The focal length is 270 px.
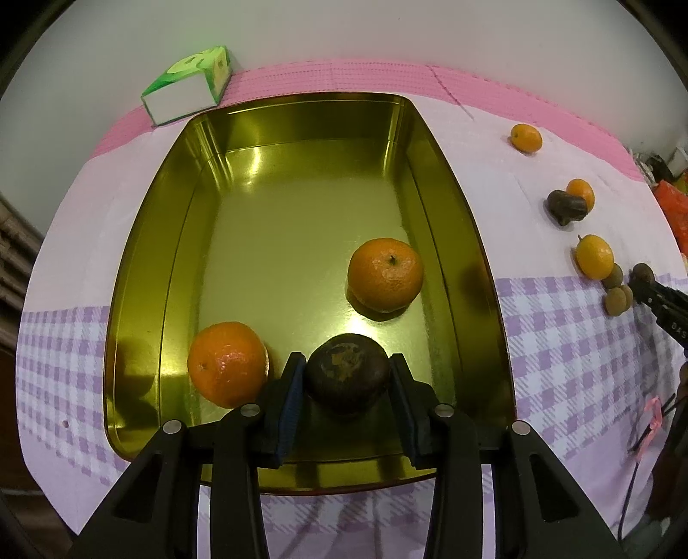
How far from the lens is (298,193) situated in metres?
0.177

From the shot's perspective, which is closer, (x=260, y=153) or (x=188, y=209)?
(x=188, y=209)

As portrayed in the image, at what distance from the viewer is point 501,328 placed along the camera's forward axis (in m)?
0.092

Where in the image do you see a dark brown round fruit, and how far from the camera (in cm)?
[346,373], 10.1 cm

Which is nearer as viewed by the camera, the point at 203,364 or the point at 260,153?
the point at 203,364

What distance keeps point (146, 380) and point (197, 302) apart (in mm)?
57

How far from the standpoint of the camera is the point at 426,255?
0.160m

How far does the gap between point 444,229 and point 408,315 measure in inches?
2.13

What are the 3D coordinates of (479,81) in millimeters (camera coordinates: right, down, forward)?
(228, -354, 298)

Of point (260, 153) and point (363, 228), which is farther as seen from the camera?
point (260, 153)

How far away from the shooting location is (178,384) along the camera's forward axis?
0.406 feet

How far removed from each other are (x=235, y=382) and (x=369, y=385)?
0.182 feet

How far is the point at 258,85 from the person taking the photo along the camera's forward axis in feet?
0.866

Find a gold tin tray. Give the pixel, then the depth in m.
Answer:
(142, 275), 0.116 m

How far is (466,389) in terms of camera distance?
0.123 m

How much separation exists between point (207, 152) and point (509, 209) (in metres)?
0.261

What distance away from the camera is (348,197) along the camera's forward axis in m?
0.176

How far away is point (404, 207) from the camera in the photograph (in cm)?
17.4

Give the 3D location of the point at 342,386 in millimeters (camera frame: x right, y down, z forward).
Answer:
(-1, 38, 100)
